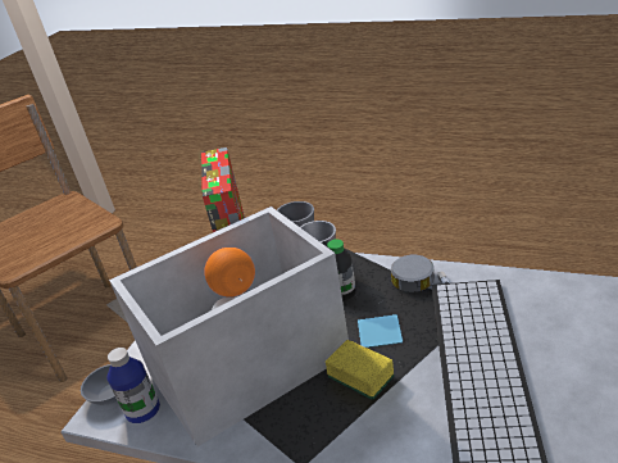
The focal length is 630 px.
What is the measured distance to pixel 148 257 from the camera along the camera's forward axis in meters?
2.88

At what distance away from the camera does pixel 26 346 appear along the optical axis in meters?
2.48

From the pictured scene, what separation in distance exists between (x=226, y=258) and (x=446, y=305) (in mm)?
416

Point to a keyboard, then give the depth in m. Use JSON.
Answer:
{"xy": [486, 389], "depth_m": 0.969}

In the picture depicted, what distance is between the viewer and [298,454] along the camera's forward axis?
37.09 inches

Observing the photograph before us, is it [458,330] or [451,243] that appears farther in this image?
[451,243]

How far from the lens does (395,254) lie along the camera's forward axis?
260.4cm

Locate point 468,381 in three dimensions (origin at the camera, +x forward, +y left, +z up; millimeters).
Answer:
(984, -255, -239)

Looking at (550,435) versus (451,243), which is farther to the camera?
(451,243)

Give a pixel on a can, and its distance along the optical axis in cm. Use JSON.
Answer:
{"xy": [412, 273], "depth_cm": 120.5}

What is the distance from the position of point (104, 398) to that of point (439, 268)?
673 mm

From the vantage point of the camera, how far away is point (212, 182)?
1.15 metres

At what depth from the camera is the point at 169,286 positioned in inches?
41.99

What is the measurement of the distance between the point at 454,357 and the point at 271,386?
308 mm

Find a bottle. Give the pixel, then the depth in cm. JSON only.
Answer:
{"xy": [132, 386], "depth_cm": 100.6}

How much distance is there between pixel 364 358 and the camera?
40.64 inches

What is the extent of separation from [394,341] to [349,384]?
12.8 cm

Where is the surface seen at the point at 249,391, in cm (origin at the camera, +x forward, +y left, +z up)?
(100.0, 9.5, -25.5)

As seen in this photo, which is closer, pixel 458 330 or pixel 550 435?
pixel 550 435

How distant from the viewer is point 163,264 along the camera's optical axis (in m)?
1.04

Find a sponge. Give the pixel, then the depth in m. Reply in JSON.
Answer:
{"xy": [359, 368], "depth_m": 1.015}
